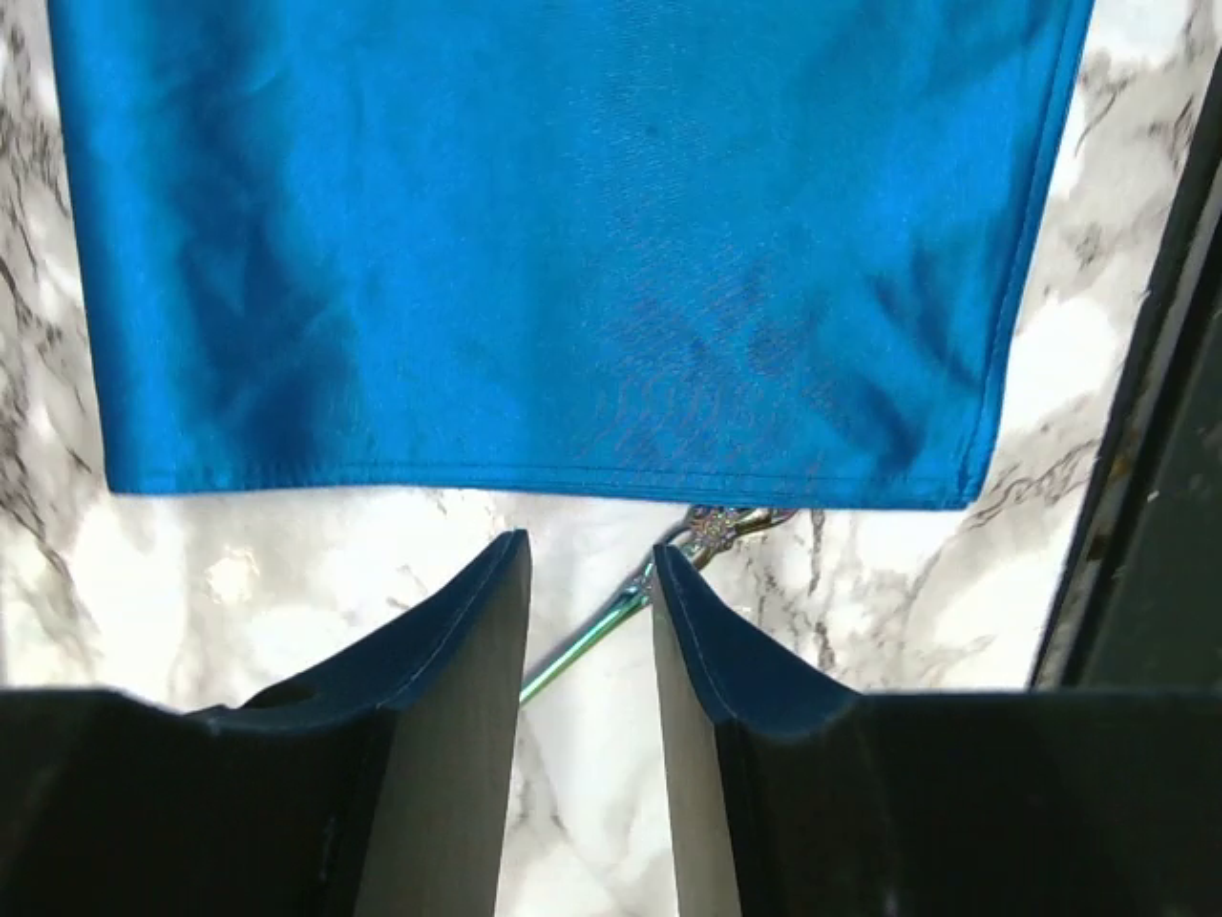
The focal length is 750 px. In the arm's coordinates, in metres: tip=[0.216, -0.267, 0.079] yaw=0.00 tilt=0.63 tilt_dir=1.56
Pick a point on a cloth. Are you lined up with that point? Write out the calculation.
Cloth: at (663, 249)
Spot straight below the gripper: (591, 482)
Error right in the picture ~ 0.019 m
Error up in the picture ~ 0.062 m
Picture right, in the arm's axes = (cos(yaw), sin(yaw)) = (cos(0.00), sin(0.00)) = (1.000, 0.000)
Picture up, in the arm's axes = (-sin(yaw), cos(yaw)) = (0.000, 1.000)
Move = error right * picture right + error up * picture up = 0.019 * (1.000, 0.000) + 0.062 * (0.000, 1.000) = (0.019, 0.062) m
Goal = tip + move = (0.216, -0.267) + (0.019, 0.062) = (0.235, -0.205) m
Distance to move = sqrt(0.019**2 + 0.062**2) = 0.065 m
Lined up (within 0.02 m)? 0.065 >= 0.02, so no
